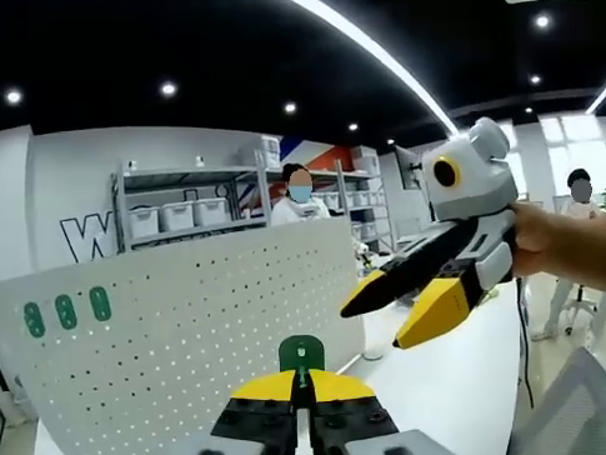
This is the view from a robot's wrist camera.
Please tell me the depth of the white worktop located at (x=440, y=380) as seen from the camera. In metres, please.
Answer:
0.433 metres.
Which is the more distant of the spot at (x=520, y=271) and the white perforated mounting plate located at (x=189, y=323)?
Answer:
The white perforated mounting plate located at (x=189, y=323) is deeper.
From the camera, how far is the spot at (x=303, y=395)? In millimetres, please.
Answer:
About 96 millimetres from the camera.
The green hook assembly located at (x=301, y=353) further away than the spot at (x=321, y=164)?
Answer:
No.
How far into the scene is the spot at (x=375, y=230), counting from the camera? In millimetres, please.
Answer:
Depth: 4745 millimetres.
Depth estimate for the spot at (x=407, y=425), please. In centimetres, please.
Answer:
Its depth is about 33.3 centimetres.
